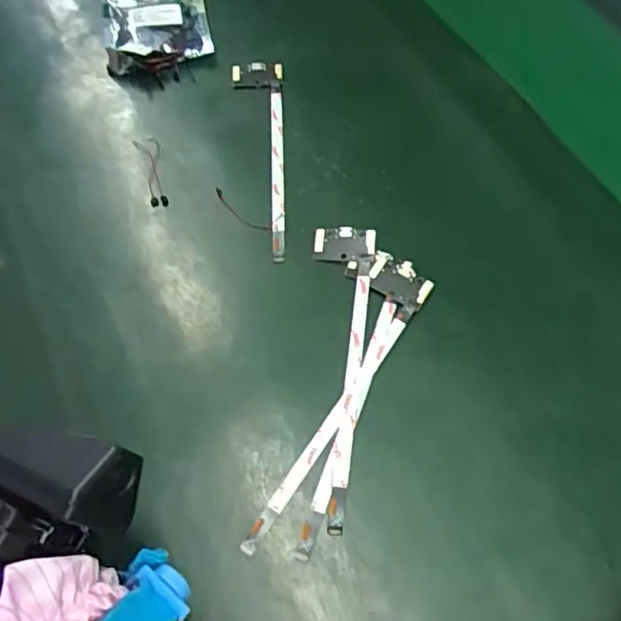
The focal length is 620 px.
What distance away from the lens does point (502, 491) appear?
0.306m

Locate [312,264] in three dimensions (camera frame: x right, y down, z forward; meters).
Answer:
(0.002, -0.028, 0.372)

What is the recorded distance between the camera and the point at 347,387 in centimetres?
32.5

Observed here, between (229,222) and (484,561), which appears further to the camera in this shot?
(229,222)

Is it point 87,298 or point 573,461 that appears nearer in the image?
point 573,461

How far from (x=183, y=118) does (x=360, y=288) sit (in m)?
0.191

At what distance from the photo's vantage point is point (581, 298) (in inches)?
13.96

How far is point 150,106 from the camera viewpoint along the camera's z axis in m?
0.448

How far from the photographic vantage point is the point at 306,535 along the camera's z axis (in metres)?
0.289

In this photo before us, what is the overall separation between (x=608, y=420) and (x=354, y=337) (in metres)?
0.140

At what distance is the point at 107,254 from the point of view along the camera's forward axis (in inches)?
14.57

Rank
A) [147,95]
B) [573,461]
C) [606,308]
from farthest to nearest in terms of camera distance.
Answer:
1. [147,95]
2. [606,308]
3. [573,461]

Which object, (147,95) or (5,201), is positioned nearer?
(5,201)

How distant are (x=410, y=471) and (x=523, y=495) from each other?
56 mm

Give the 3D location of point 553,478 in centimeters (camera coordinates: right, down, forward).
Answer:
(12.2, 8.4, 30.8)

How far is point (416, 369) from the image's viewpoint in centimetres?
33.5

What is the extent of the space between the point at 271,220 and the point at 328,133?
8.6 centimetres

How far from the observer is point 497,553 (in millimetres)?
289

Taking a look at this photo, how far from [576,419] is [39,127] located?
1.244 ft

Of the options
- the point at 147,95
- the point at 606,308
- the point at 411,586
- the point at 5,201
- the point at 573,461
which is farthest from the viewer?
the point at 147,95

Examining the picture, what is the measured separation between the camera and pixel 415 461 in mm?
313

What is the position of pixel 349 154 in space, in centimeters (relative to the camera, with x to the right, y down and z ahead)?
(2.6, -10.6, 41.9)

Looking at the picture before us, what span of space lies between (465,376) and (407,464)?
2.39 inches
